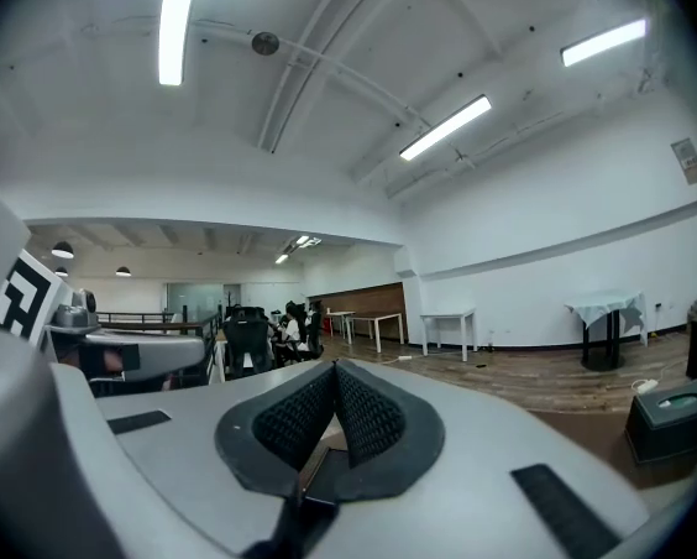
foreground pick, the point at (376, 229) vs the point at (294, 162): point at (294, 162)
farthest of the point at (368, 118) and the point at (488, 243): point at (488, 243)
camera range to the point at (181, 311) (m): 5.4
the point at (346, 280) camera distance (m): 6.2
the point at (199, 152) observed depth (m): 1.9
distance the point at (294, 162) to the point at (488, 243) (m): 3.5
